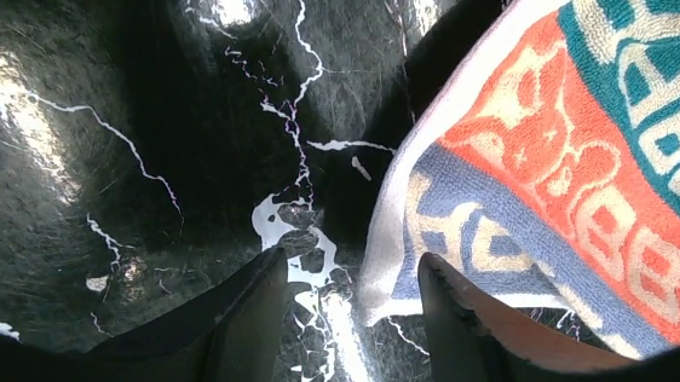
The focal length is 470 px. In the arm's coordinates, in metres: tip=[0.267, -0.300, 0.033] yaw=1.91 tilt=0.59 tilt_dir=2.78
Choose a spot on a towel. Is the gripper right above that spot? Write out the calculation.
Towel: pixel (570, 173)
Going straight down, the gripper lands at: (328, 234)
Error right in the image ≈ 0.106 m
Error up in the image ≈ 0.010 m
Image right, in the arm's axes = (cos(yaw), sin(yaw)) = (cos(1.91), sin(1.91)) = (-0.333, 0.943)
Image up, in the arm's axes = (-sin(yaw), cos(yaw)) = (-0.943, -0.333)
Move = error right × image right + error up × image up = 0.106 × (-0.333, 0.943) + 0.010 × (-0.943, -0.333) = (-0.045, 0.097) m
Goal = tip + move = (0.267, -0.300) + (-0.045, 0.097) = (0.222, -0.203) m
Distance to move = √((-0.045)² + 0.097²) = 0.107 m
Lined up (within 0.02 m)? 0.107 ≥ 0.02, so no
